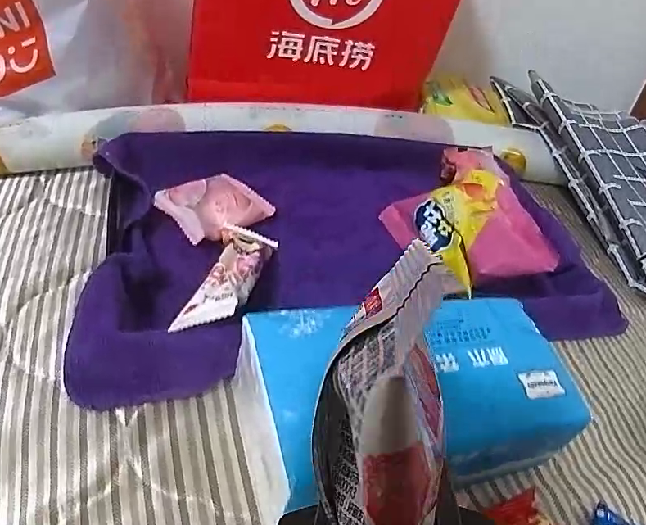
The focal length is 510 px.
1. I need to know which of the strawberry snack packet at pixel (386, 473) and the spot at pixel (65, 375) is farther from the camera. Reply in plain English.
The spot at pixel (65, 375), by depth.
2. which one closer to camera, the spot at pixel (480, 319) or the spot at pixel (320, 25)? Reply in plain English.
The spot at pixel (480, 319) is in front.
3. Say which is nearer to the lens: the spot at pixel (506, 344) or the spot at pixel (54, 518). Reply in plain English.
It's the spot at pixel (54, 518).
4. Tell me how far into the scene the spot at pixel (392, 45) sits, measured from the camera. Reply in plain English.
It's roughly 0.437m from the lens.
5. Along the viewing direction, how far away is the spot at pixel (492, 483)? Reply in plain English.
Around 0.237m.
